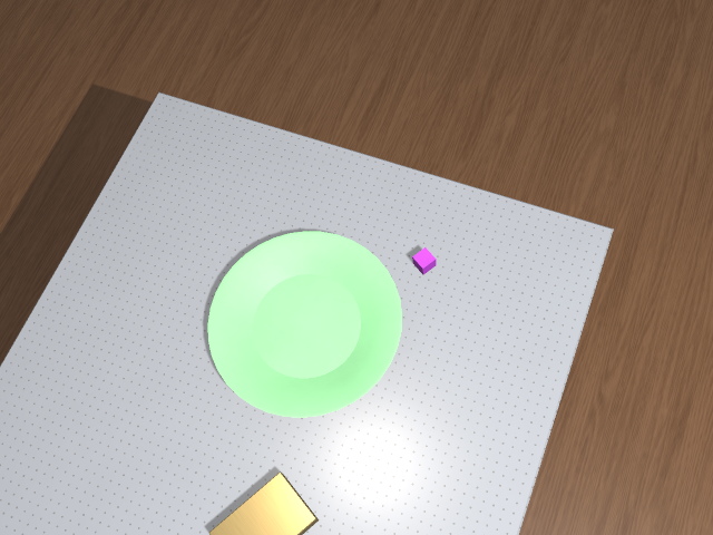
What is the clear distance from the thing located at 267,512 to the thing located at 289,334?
Approx. 2 inches.

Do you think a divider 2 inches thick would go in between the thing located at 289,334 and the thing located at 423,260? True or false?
False.

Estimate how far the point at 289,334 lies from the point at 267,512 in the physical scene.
Approx. 7 inches.

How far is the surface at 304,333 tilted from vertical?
Approx. 90°.

